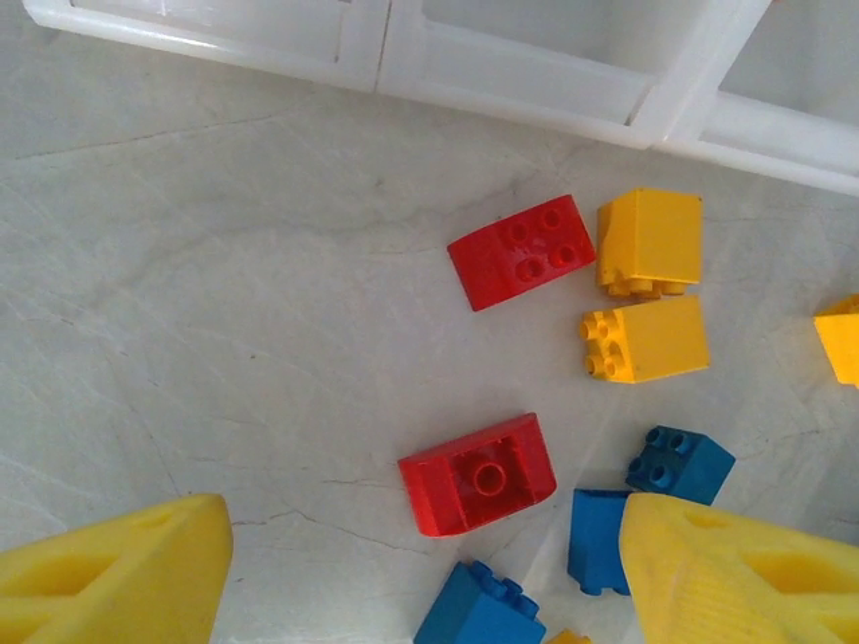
Input: Does shifting the gripper leftward increase its distance from the red lego at (475, 479)?
Output: Yes.
Input: Given a maximum fingertip travel of 74 millimeters, is the yellow cube at (651, 228) out of reach of the gripper?
Output: Yes.
Input: Direction check: does moving the red lego at (475, 479) to the blue brick at (681, 463) mean going left or right in the image?
Output: right
Input: vertically in the picture, does the yellow cube at (651, 228) go down or up to reach the red lego at (475, 479)?
Output: down
Input: Would going 46 millimeters forward leave the gripper's fingertips short of the red lego at (475, 479)?
Output: Yes.
Input: i'm wondering: would 200 millimeters forward leave the fingertips short of the blue brick at (681, 463)?
Output: No.
